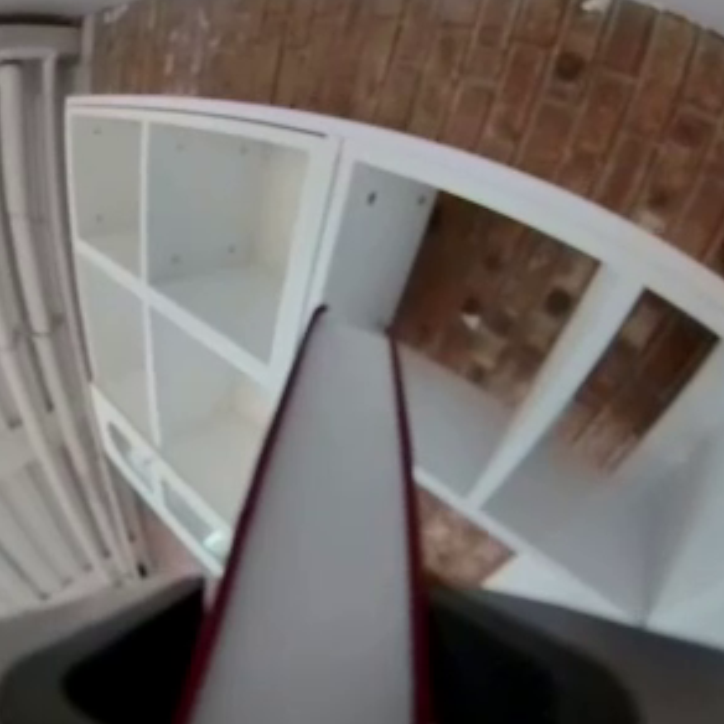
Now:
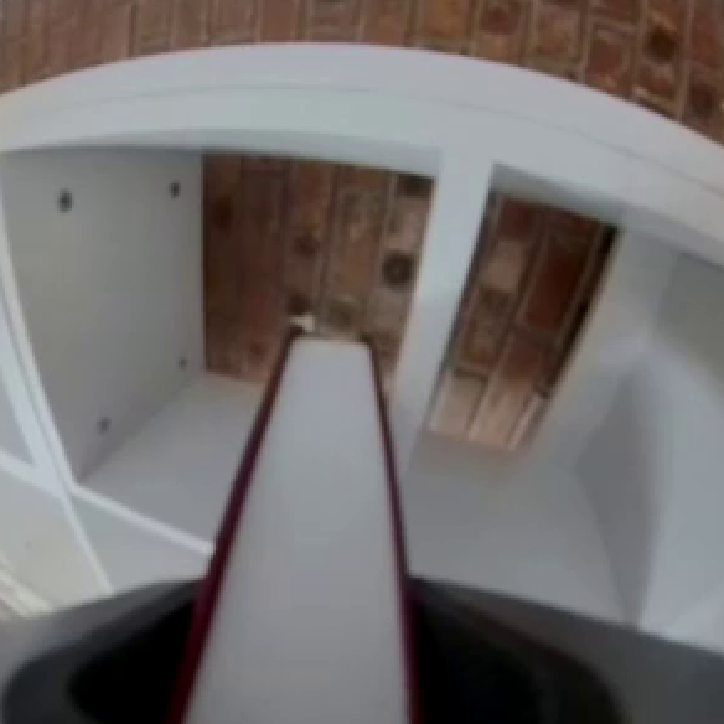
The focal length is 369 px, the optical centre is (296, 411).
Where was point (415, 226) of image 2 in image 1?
[581, 276]
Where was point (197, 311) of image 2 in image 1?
[400, 288]
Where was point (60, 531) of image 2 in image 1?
[203, 427]
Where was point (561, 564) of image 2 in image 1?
[611, 550]
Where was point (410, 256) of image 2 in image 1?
[570, 295]
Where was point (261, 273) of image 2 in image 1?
[450, 273]
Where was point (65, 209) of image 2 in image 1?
[370, 204]
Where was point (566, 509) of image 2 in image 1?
[627, 521]
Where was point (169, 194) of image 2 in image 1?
[418, 203]
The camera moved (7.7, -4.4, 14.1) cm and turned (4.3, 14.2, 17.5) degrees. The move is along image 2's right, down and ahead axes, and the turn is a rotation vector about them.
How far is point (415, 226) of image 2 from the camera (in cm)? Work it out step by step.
Match in image 1: (581, 276)
Lens distortion: too large to triangulate
Estimated depth ~ 36.5 cm
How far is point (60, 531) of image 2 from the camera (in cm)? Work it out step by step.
Match in image 1: (203, 427)
Lens distortion: too large to triangulate
Estimated depth ~ 66.9 cm
